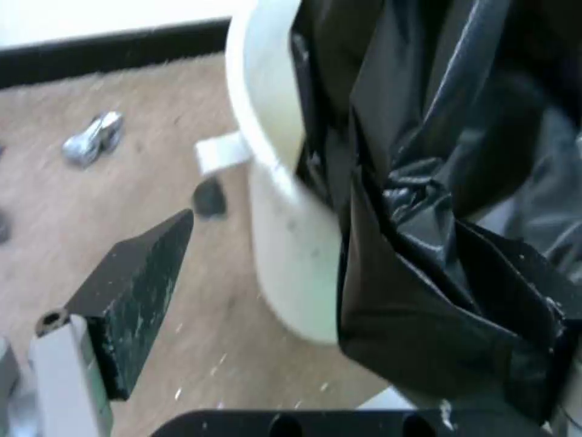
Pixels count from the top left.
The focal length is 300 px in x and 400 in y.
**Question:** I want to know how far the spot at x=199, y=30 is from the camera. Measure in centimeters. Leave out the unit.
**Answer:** 56

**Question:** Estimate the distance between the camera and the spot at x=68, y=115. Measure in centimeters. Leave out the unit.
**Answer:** 50

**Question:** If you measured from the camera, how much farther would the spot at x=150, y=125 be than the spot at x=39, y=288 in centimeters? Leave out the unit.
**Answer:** 11

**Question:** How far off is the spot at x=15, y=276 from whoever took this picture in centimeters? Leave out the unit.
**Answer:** 40

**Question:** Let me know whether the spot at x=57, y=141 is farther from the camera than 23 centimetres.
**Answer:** Yes.

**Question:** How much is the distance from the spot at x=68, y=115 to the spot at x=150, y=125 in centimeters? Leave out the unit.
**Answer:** 13

